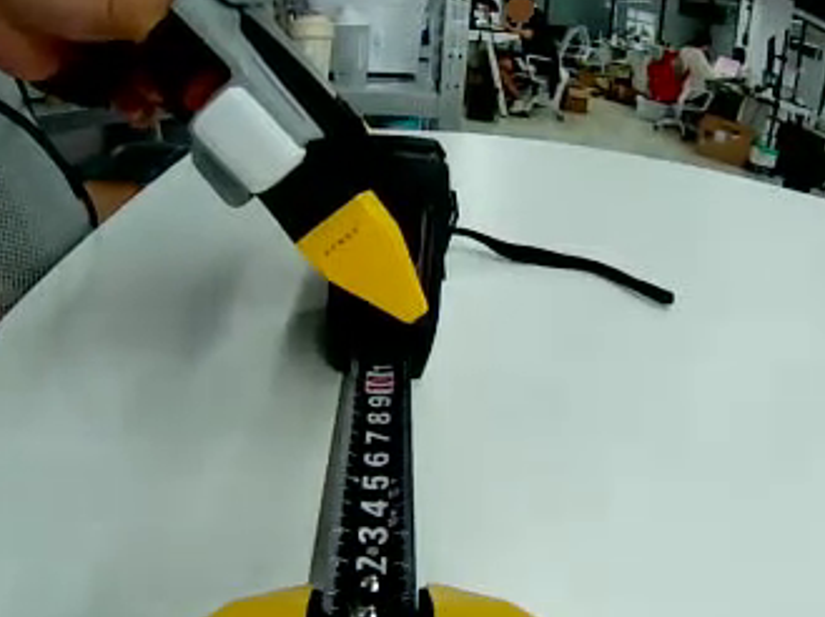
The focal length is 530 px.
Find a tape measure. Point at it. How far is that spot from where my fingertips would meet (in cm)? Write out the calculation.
Where the fingertips would meet: at (394, 581), depth ~ 12.5 cm
Tape measure: at (364, 522), depth ~ 13.9 cm
Forward = object depth - fingertip depth = 13.9 - 12.5 = 1.4 cm
Right of the fingertips ~ -0.8 cm
Down from the fingertips ~ -1.2 cm
Total distance = sqrt(forward**2 + right**2 + down**2) = sqrt(1.4**2 + (-0.8)**2 + (-1.2)**2) = 2.0 cm
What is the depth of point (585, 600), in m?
0.13
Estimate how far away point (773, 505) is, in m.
0.15
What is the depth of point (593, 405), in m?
0.20
